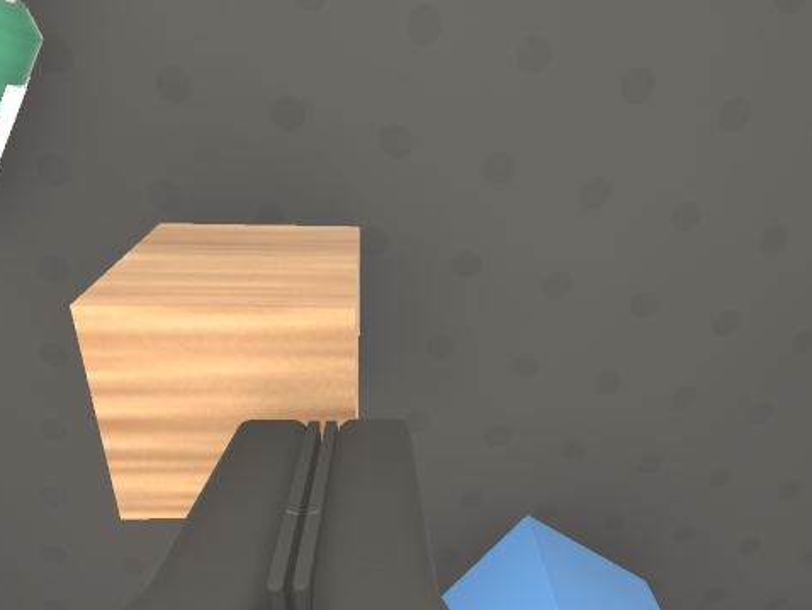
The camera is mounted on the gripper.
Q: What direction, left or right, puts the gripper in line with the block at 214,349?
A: left
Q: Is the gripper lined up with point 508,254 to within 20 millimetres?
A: no
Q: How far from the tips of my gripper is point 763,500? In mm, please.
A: 116 millimetres
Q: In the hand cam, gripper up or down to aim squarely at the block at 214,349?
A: up
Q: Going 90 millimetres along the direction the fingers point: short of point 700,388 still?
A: no
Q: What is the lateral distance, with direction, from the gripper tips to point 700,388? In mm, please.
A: right by 75 millimetres
